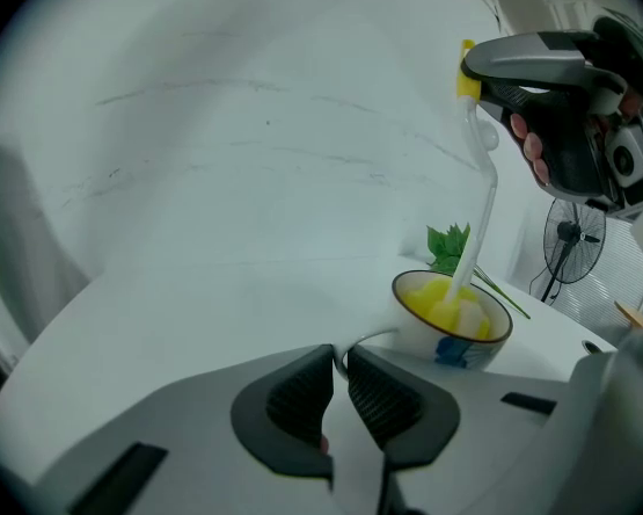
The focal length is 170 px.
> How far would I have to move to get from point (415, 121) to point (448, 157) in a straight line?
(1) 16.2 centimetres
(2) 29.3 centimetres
1
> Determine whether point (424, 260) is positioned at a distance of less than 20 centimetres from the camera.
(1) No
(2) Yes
1
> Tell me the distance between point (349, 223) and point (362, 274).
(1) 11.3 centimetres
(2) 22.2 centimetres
1
